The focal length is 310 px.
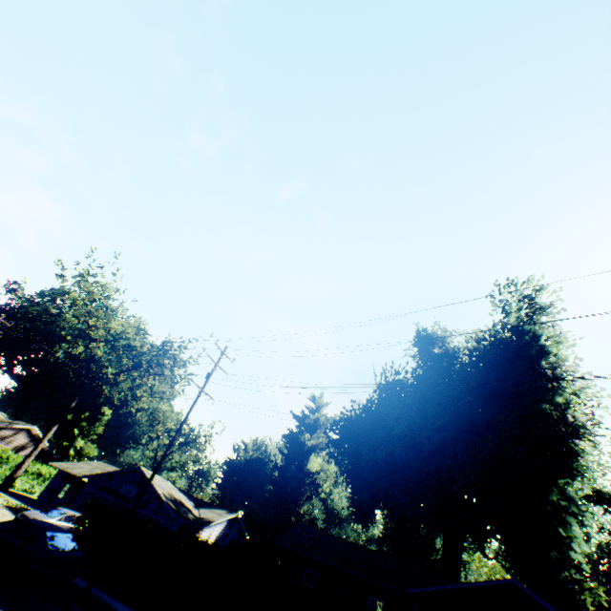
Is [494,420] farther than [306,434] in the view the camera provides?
No

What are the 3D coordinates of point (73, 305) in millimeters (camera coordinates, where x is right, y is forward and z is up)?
(-33367, 44031, -69)

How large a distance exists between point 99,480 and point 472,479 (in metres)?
33.4

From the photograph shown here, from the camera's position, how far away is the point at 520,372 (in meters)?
24.8

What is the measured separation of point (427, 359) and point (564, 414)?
1297 cm

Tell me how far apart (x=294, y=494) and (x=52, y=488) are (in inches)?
1077

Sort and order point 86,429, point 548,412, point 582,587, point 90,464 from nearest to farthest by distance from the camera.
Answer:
point 548,412 → point 582,587 → point 90,464 → point 86,429

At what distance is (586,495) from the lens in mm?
35281

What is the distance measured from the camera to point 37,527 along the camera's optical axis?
11.8 metres

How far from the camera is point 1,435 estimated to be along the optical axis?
39906 millimetres

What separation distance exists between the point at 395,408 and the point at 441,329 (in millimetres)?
14212

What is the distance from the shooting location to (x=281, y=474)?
139ft

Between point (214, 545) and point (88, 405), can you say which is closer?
point (214, 545)

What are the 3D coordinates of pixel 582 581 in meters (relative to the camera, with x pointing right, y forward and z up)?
(24.95, 27.48, -24.86)

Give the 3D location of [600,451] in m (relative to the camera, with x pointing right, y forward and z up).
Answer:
(30.77, 31.81, -15.16)

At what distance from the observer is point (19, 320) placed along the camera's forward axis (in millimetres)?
63219

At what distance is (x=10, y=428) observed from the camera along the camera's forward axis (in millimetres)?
40719

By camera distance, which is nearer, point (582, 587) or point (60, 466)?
point (582, 587)

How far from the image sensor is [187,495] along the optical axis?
32.2 m

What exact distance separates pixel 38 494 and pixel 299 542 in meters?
35.8

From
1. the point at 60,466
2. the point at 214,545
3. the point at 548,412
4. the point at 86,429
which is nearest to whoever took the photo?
the point at 214,545

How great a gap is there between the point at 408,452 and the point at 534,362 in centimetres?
1584

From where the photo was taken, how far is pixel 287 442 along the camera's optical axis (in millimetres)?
43688
